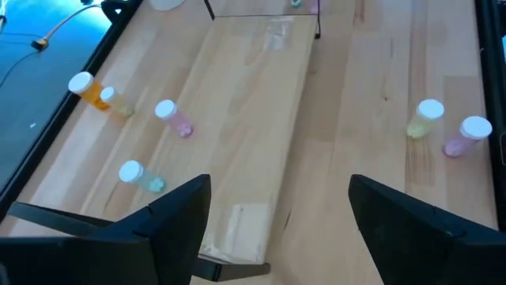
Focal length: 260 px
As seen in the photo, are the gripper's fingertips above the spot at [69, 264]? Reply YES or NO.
YES.
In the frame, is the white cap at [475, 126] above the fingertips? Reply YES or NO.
YES.
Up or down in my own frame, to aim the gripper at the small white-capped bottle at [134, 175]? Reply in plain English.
You'd move down.
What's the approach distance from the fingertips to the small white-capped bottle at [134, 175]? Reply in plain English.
Around 16.9cm to go.
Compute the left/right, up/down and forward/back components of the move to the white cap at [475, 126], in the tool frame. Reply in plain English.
Move 23.4cm right, 2.1cm down and 17.5cm forward.
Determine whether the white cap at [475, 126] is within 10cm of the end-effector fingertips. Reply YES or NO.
NO
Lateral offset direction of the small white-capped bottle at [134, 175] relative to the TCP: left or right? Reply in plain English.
From what I can see, left.
